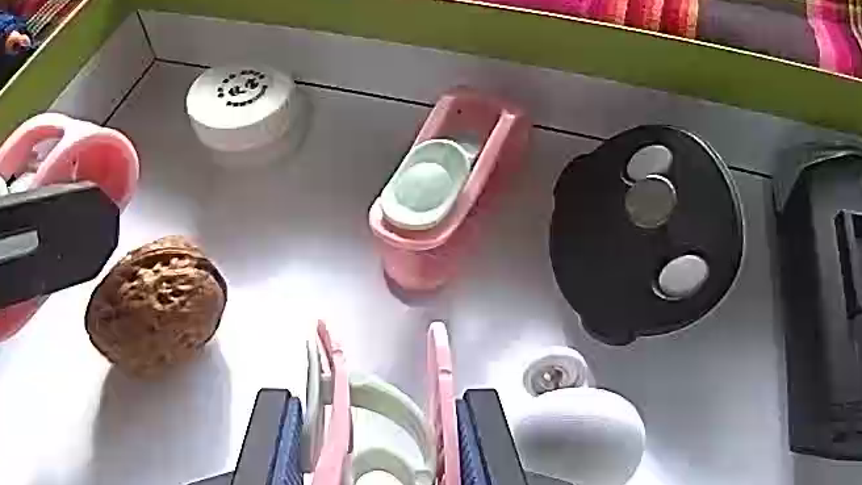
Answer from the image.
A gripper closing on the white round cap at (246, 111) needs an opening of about 2.8 cm.
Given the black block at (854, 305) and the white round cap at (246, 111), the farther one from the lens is the white round cap.
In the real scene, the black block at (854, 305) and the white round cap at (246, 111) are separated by 13.8 cm, point to point.
